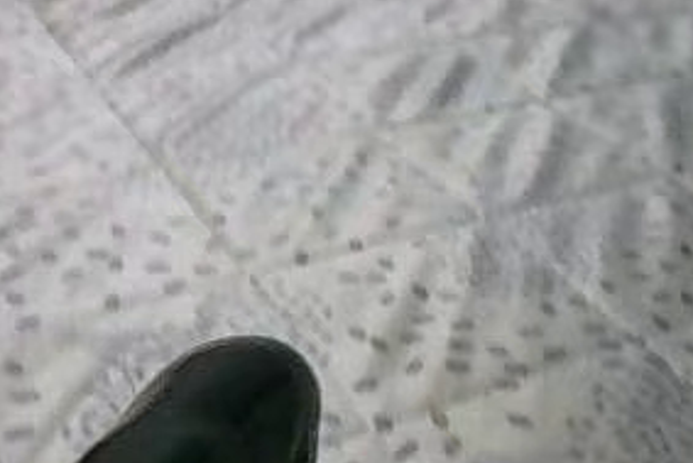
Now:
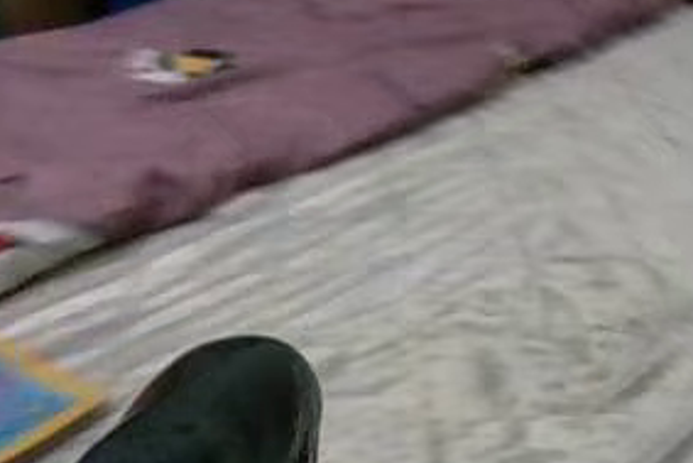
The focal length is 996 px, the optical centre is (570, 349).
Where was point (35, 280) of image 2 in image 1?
out of view
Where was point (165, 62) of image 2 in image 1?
out of view
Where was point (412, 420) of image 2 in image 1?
out of view
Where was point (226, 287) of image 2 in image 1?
out of view
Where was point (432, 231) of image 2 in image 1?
out of view
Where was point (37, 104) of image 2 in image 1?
out of view
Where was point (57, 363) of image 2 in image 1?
out of view
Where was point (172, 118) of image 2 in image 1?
out of view
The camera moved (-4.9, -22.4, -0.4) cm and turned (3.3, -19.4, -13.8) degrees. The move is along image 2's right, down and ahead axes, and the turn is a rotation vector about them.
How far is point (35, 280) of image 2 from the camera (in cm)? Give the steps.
Match in image 1: out of view, so can't triangulate
Depth ~ 71.4 cm
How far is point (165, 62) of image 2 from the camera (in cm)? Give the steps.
Match in image 1: out of view, so can't triangulate
Depth ~ 101.4 cm
